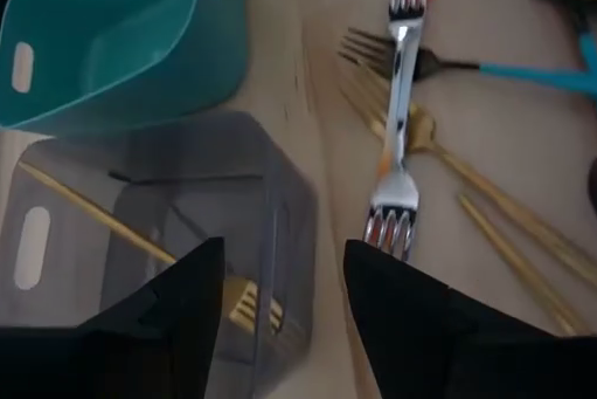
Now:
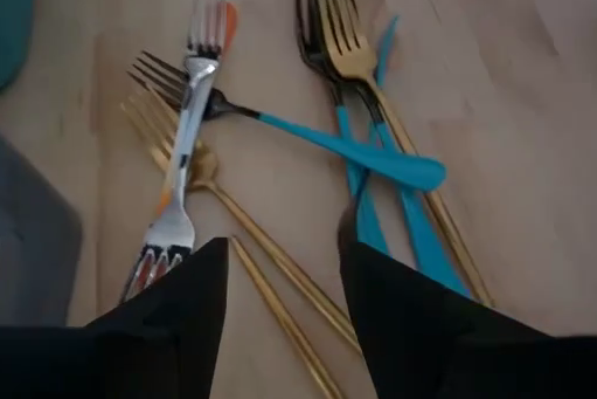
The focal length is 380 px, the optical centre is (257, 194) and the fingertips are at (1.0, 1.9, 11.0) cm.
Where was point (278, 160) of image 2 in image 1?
[504, 111]
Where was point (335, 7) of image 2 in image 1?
out of view
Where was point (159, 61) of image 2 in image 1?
[364, 34]
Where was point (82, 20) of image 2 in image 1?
[288, 12]
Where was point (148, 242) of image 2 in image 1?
[375, 204]
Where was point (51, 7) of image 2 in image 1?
[261, 7]
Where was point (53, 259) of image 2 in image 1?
[303, 223]
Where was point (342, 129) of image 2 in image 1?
[589, 62]
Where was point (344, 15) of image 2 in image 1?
out of view
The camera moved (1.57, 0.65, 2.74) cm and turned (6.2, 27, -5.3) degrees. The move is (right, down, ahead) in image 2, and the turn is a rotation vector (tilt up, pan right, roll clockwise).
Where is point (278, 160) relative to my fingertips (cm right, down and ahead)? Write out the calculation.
Match in image 1: (504, 111)
Lens distortion: small, but there's too little parallax to triangulate reliably
Depth ≈ 20.5 cm
Right of the camera = (x - centre x) · depth / focal length = (278 - 257) · 20.5 / 380 = 1.1 cm
Down from the camera = (y - centre y) · depth / focal length = (160 - 194) · 20.5 / 380 = -1.8 cm
From the fingertips = (right, down, depth) - fingertips = (1.1, -1.8, 20.5) - (1.0, 1.9, 11.0) = (0.1, -3.7, 9.5) cm
Between the fingers? no
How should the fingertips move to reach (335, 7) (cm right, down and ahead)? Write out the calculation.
Match in image 1: out of view, so can't triangulate
Depth ≈ 20.6 cm
Right of the camera = (x - centre x) · depth / focal length = (335 - 257) · 20.6 / 380 = 4.2 cm
Down from the camera = (y - centre y) · depth / focal length = (7 - 194) · 20.6 / 380 = -10.1 cm
From the fingertips = (right, down, depth) - fingertips = (4.2, -10.1, 20.6) - (1.0, 1.9, 11.0) = (3.2, -12.0, 9.6) cm
Between the fingers? no
